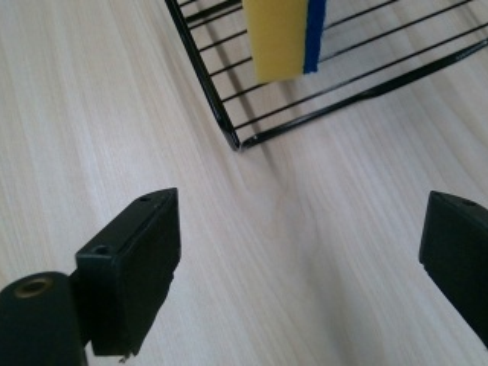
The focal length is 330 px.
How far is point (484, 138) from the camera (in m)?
0.200
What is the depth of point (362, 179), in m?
0.199
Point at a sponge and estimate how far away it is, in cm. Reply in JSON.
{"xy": [285, 22], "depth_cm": 13.8}
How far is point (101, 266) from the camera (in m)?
0.064
